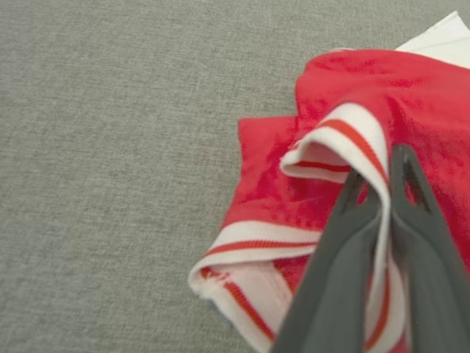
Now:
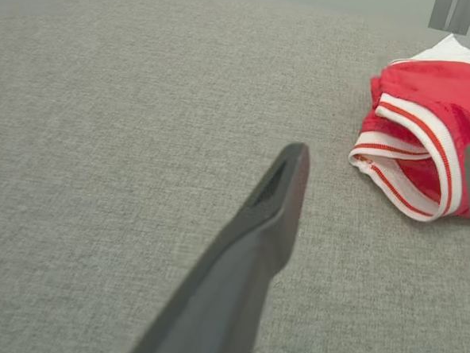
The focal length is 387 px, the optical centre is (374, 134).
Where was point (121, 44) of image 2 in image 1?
out of view
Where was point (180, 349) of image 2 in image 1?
on the gripper
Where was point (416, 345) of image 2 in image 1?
out of view
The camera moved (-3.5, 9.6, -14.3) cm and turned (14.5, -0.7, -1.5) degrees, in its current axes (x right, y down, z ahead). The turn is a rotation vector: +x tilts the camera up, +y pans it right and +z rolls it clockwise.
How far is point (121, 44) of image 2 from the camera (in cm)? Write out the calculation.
In image 1: out of view, so can't triangulate
Depth by eye: about 28.4 cm
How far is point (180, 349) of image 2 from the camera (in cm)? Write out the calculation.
In image 1: it moves with the camera, so can't triangulate
Depth by eye: about 5.6 cm
